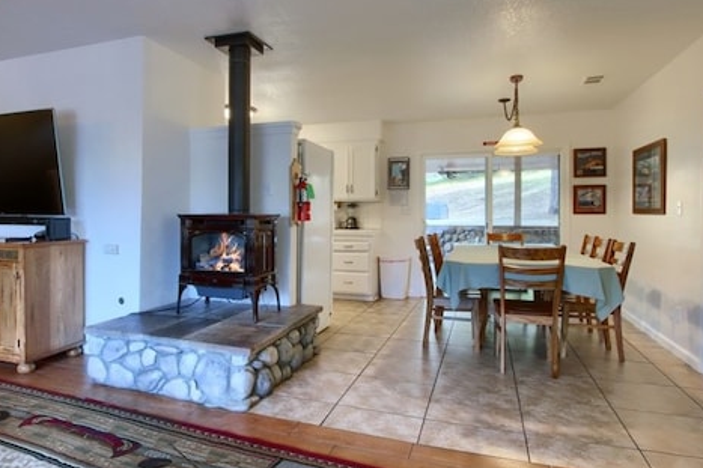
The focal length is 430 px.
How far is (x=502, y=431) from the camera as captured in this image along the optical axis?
2.43m

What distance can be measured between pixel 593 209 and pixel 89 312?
234 inches

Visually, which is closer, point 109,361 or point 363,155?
point 109,361

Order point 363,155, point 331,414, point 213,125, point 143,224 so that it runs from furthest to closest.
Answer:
point 363,155
point 213,125
point 143,224
point 331,414

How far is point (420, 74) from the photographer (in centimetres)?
424

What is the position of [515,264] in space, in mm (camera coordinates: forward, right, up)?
(3615, 1331, -238)

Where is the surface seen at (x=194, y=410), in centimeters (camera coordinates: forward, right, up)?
(261, -96, -107)

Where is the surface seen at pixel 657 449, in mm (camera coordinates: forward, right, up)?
(2306, 1525, -1074)

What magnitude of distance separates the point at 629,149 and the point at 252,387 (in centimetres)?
489

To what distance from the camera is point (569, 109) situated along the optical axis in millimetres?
5678

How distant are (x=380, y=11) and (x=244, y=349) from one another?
2.41 m

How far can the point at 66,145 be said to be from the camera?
359 centimetres

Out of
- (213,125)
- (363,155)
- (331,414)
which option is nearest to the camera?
(331,414)

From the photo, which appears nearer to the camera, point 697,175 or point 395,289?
point 697,175

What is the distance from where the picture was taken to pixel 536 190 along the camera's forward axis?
612 centimetres

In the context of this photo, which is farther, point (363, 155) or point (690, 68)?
point (363, 155)

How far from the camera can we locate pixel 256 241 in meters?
3.16

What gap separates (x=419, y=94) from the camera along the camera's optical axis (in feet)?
16.1

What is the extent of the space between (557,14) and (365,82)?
196 cm

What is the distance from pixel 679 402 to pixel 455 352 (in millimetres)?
1466

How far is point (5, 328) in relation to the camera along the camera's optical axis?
3.08 meters

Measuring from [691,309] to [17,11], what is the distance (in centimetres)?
550

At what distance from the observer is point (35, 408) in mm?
2501
